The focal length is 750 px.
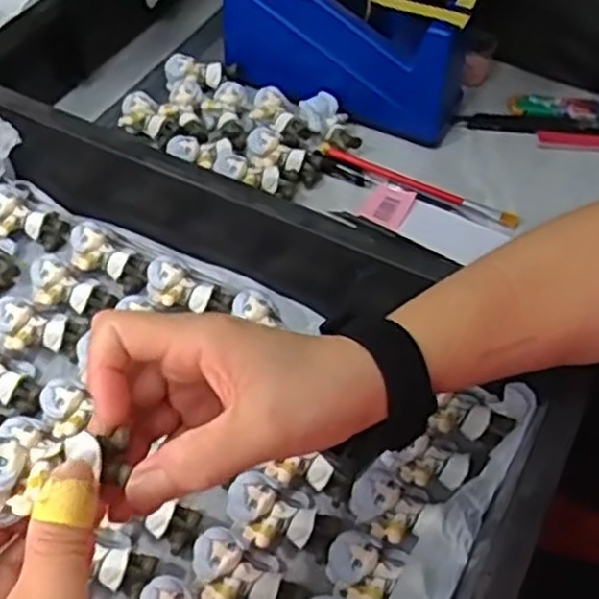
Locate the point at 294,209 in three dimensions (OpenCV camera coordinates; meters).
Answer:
(-0.003, -0.054, 0.456)

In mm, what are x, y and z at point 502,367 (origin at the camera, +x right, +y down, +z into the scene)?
(94, 32, 345)

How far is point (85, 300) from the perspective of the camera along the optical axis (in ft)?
1.63

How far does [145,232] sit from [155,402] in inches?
9.69

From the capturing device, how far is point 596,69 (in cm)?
63.3

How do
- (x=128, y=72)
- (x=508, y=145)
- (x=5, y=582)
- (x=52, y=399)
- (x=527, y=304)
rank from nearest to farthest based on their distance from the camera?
(x=5, y=582) < (x=527, y=304) < (x=52, y=399) < (x=508, y=145) < (x=128, y=72)

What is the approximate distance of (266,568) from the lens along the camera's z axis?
39.6 centimetres

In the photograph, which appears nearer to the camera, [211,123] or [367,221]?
[367,221]

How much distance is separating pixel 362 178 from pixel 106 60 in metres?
0.29

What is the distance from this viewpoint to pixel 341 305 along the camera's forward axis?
49.9cm

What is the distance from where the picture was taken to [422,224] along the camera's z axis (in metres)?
0.55

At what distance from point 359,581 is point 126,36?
549mm

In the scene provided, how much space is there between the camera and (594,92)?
62.3cm

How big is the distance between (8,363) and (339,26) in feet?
1.14

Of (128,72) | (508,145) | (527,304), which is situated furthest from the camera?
(128,72)

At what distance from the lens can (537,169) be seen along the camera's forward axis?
0.59 meters

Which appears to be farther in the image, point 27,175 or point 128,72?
point 128,72

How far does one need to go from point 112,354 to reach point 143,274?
234 mm

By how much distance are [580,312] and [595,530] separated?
438mm

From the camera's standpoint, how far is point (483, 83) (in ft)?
2.12

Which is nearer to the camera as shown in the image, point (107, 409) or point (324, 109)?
point (107, 409)

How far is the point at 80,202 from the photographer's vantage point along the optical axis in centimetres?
55.5

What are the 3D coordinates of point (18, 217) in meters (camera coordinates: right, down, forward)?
(-0.201, -0.058, 0.539)
